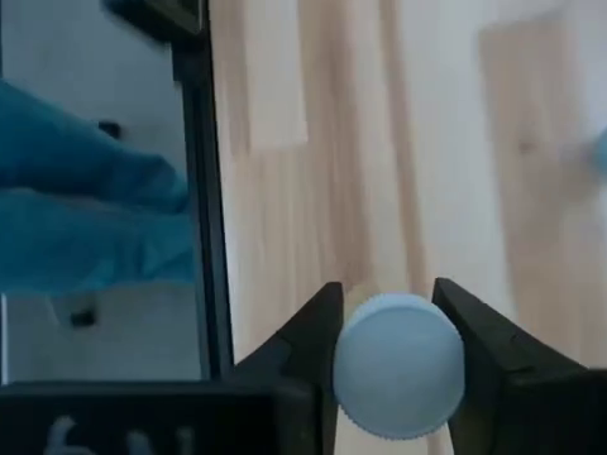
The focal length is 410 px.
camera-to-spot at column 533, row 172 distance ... 6.7 inches
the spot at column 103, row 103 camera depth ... 58.0 inches
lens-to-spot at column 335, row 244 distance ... 8.0 inches
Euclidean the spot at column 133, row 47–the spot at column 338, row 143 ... 57.9 inches
